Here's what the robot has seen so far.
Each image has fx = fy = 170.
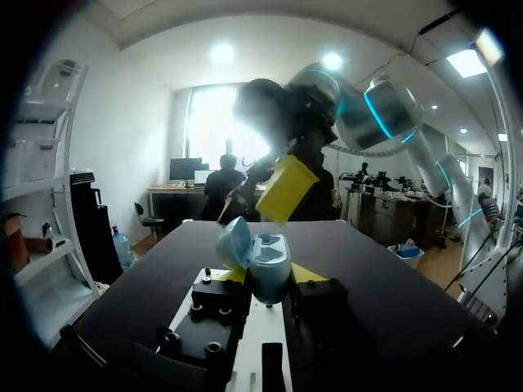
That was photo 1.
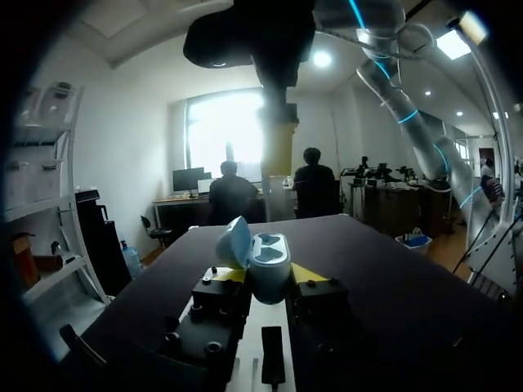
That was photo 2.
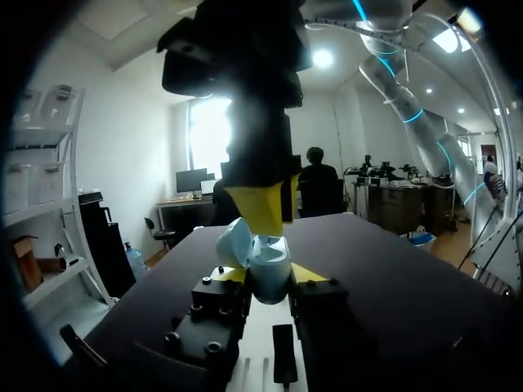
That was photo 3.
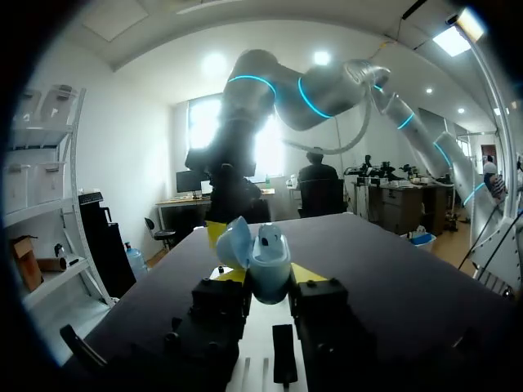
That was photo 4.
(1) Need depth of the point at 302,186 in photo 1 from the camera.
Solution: Approx. 0.105m
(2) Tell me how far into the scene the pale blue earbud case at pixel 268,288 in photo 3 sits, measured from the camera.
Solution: Approx. 0.097m
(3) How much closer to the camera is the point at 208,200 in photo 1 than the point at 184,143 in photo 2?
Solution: 0.976m
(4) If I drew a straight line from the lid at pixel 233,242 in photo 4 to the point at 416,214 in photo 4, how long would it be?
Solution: Approx. 1.915m
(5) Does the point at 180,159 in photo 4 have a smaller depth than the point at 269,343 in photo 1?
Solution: Nope
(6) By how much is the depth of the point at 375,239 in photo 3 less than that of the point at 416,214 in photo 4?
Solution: 0.854m
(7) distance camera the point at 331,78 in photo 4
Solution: Approx. 0.209m
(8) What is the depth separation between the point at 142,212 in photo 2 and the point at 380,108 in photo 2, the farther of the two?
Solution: Approx. 0.344m
